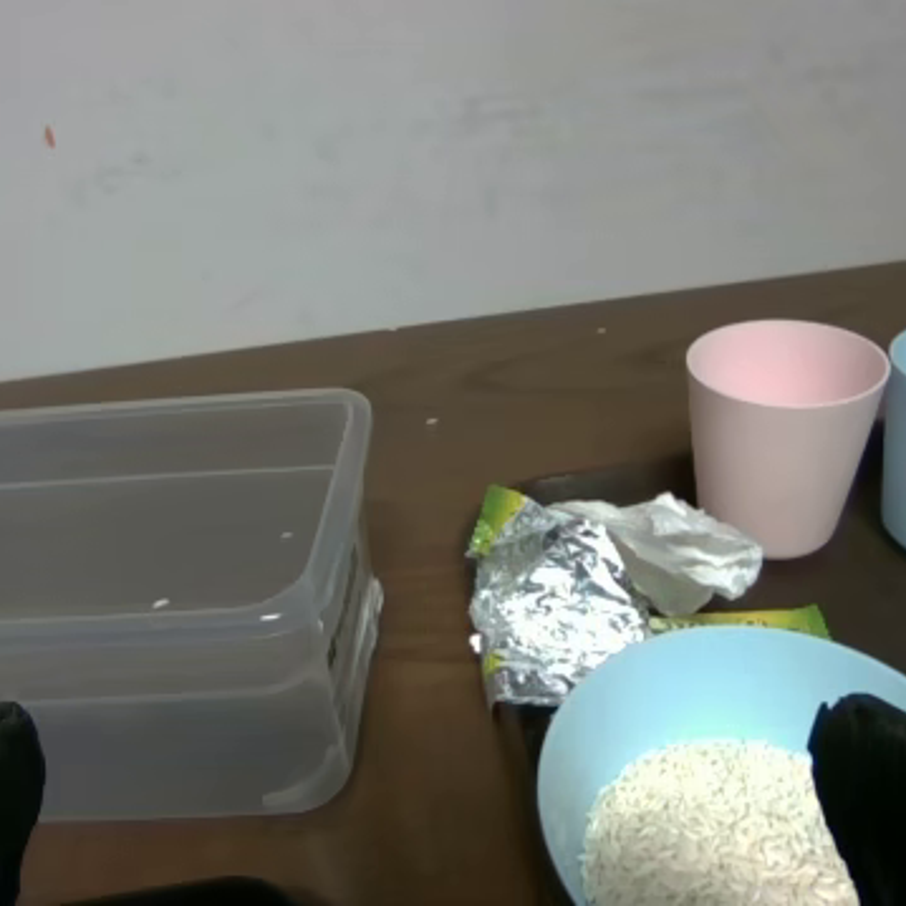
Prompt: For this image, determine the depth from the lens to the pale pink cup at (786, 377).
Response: Approximately 35.6 cm

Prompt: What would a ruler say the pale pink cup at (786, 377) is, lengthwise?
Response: Approximately 10.0 cm

